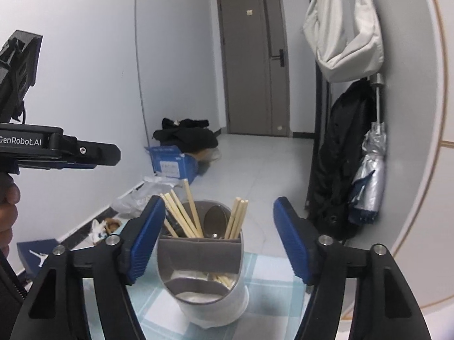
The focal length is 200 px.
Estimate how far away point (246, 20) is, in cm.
215.5
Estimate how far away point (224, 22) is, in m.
2.270
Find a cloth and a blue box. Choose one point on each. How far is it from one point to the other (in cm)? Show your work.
Cloth: pixel (278, 313), depth ≈ 22.6 cm
Blue box: pixel (168, 161), depth ≈ 144.6 cm
Gap in the image plane ≈ 50.0 cm
Depth gap = 144.6 - 22.6 = 122.0 cm
Total distance = √(gap in the image plane² + depth gap²) = √(50.0² + 122.0²) = 131.8 cm
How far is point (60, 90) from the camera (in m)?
0.757
